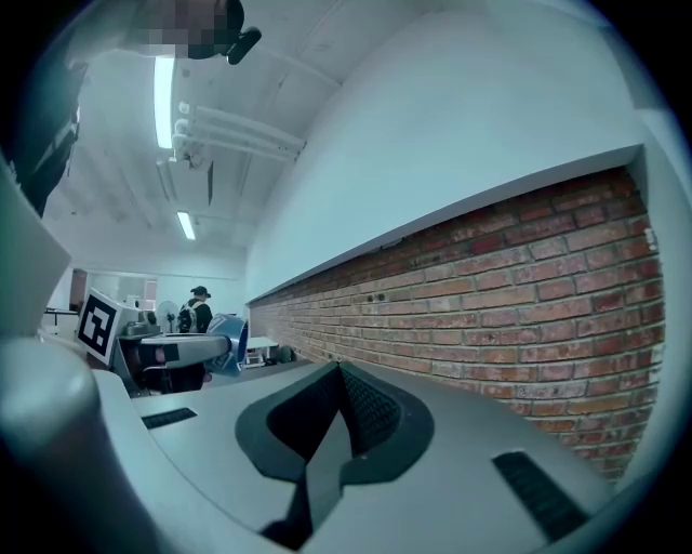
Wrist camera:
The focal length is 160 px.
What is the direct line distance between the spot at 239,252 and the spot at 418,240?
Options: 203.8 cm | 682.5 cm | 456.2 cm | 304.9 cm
456.2 cm
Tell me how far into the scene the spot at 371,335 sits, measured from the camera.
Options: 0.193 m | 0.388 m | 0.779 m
0.779 m
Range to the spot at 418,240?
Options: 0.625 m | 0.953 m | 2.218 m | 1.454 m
0.625 m
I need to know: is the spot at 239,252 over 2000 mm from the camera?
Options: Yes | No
Yes
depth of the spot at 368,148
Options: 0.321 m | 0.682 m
0.682 m
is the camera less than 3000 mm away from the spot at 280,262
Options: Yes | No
Yes
